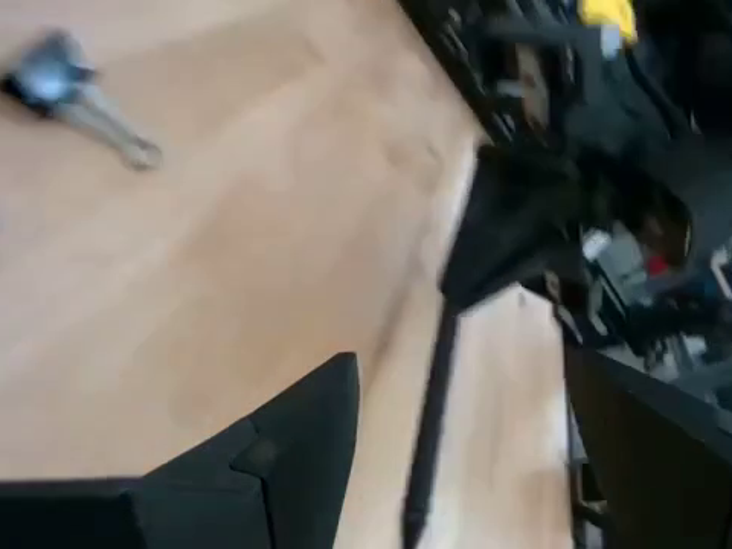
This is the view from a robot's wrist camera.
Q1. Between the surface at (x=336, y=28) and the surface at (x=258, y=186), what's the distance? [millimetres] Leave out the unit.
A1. 222

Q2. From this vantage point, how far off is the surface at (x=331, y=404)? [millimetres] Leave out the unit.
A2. 83

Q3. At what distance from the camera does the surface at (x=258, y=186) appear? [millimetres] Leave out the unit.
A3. 265

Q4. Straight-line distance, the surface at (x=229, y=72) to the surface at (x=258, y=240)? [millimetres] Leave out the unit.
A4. 107

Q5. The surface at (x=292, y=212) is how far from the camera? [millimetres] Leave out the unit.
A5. 276

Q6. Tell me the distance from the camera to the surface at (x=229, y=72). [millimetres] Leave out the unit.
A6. 287

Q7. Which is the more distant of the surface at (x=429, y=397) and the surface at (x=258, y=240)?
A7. surface at (x=429, y=397)

